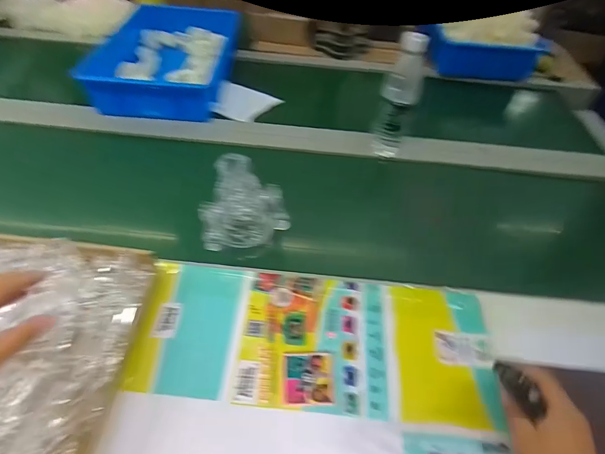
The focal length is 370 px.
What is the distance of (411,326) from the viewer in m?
0.507

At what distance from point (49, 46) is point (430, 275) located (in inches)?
53.61

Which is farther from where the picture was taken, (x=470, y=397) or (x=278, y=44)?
(x=278, y=44)

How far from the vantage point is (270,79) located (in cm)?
123.3

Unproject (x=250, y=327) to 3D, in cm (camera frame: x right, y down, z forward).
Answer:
(-6.8, 13.3, 48.6)

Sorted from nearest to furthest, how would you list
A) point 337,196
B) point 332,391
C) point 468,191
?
point 332,391
point 468,191
point 337,196

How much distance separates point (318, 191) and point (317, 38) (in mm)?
443

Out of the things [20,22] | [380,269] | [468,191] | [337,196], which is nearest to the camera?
[468,191]

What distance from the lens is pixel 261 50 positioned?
106.1cm

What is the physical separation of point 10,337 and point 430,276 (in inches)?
29.48

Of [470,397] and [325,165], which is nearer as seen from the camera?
[470,397]

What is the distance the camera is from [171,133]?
0.901m

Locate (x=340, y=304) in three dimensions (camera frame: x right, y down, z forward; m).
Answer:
(0.052, 0.108, 0.511)

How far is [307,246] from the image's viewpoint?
0.982 metres

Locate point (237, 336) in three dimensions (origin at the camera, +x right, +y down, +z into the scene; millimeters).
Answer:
(-85, 143, 479)

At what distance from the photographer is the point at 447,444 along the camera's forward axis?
41.3cm

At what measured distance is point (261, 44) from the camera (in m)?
1.053

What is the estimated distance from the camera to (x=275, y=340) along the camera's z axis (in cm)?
47.6

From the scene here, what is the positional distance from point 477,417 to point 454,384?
41 millimetres

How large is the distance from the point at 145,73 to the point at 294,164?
42.4cm

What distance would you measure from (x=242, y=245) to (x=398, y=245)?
0.436m

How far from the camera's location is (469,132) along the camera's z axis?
3.919 ft

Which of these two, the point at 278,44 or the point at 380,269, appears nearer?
the point at 380,269
